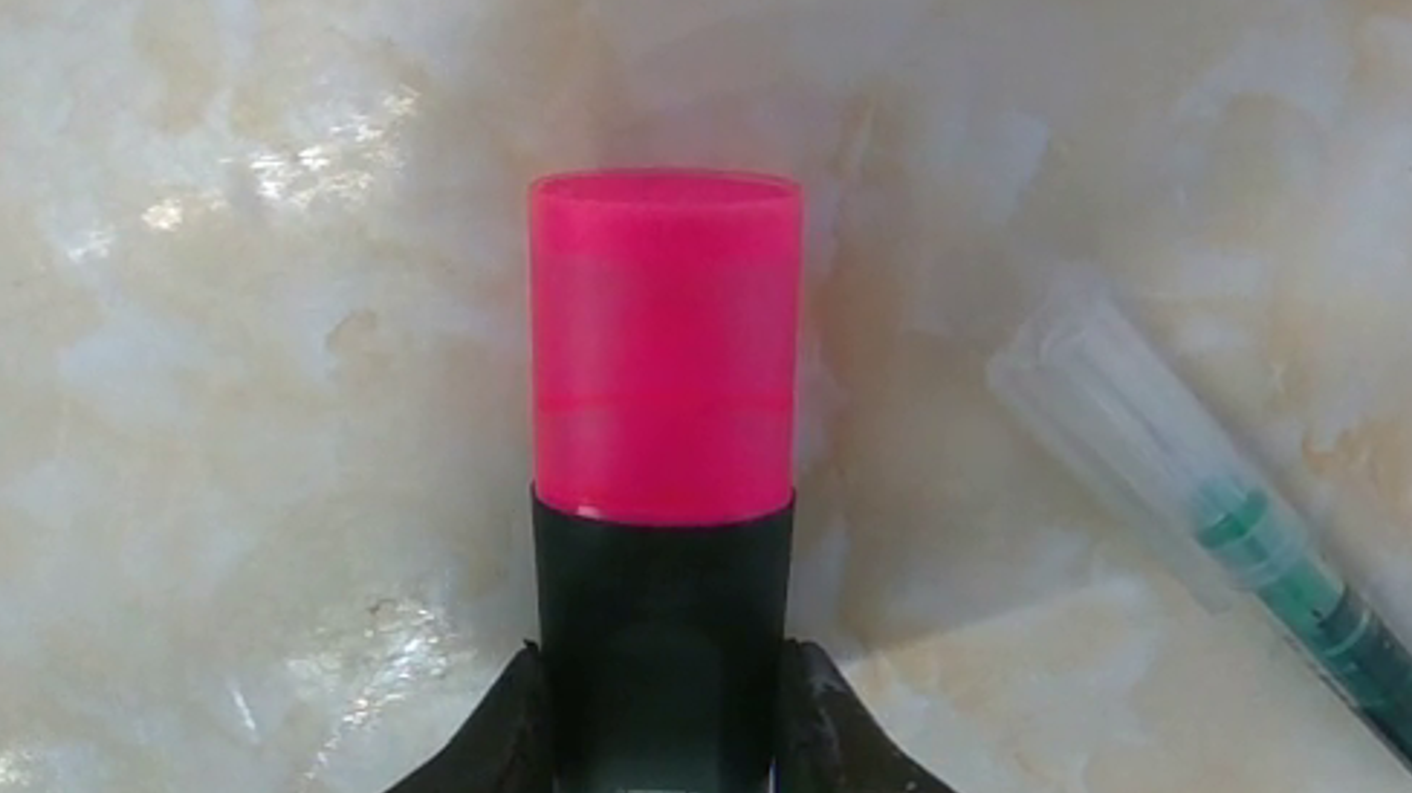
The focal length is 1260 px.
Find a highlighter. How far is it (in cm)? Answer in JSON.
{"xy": [658, 247], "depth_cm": 11.4}
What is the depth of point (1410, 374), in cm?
14.0
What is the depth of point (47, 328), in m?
0.132
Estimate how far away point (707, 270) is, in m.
0.115
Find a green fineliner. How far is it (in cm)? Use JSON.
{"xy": [1092, 392], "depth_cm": 13.9}
